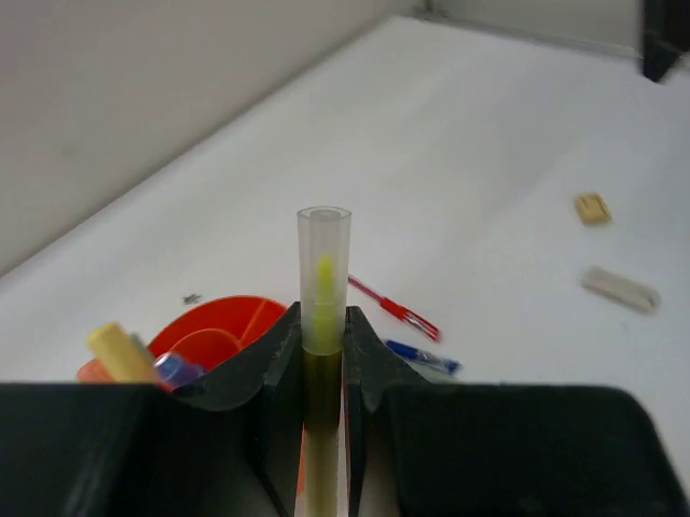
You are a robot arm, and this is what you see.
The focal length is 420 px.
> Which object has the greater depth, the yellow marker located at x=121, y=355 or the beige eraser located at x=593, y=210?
The beige eraser.
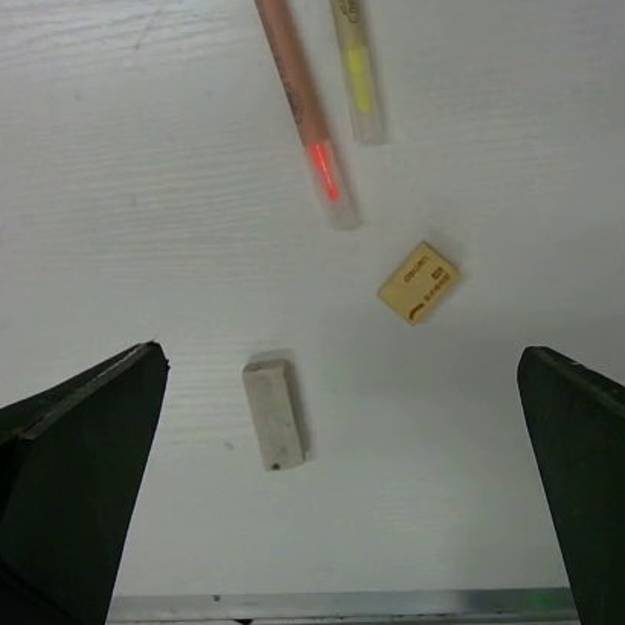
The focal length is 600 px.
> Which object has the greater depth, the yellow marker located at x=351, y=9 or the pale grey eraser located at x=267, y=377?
The pale grey eraser.
